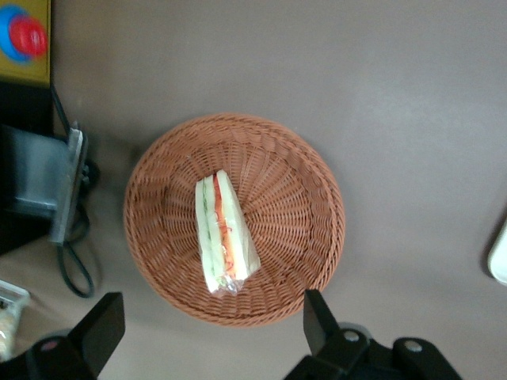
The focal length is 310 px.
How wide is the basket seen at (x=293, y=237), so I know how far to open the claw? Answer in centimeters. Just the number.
29
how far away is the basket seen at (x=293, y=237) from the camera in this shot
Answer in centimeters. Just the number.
44
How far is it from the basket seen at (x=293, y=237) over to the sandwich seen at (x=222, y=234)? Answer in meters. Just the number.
0.12
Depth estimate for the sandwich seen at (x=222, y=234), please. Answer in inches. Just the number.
14
